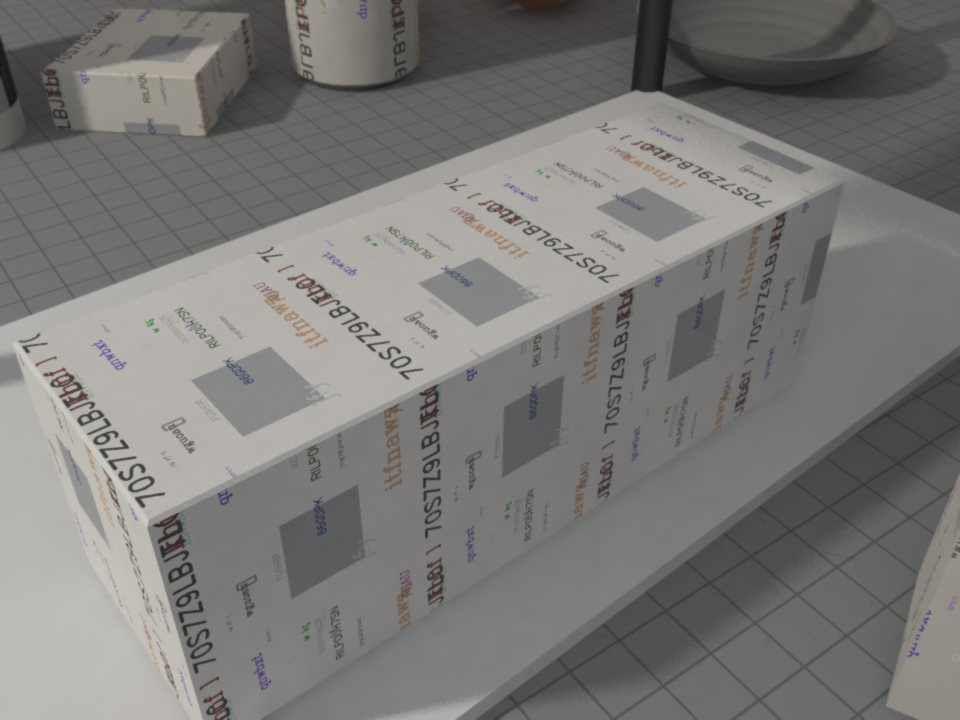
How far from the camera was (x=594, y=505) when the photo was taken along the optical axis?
0.876 ft

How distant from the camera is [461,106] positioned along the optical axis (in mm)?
489

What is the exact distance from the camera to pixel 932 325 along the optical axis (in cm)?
33.6

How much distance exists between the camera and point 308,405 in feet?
0.635

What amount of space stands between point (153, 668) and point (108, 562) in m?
0.027

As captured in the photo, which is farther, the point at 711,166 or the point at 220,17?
the point at 220,17

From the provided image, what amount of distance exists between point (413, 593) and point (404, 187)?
8.63 inches

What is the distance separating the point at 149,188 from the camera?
1.383 feet

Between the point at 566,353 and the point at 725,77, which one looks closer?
the point at 566,353

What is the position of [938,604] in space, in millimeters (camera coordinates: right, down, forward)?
(94, 50, 204)

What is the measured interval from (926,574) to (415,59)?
14.65 inches

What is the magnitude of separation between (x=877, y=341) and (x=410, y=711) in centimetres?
20.0

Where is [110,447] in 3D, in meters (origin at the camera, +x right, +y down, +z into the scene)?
(-0.068, 0.016, 0.184)

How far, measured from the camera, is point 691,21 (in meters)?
0.560

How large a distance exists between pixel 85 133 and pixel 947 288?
374 mm

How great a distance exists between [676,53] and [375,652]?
1.208 ft

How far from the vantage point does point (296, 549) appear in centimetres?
19.7

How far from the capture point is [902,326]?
0.335 metres

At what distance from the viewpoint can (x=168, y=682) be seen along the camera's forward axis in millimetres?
223

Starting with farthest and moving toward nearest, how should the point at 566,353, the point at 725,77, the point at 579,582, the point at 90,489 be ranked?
the point at 725,77, the point at 579,582, the point at 566,353, the point at 90,489

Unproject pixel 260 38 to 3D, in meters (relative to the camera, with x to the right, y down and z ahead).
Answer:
(-0.123, -0.181, 0.561)

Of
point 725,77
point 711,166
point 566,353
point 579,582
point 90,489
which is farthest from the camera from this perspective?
point 725,77

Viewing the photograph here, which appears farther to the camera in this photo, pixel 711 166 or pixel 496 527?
pixel 711 166
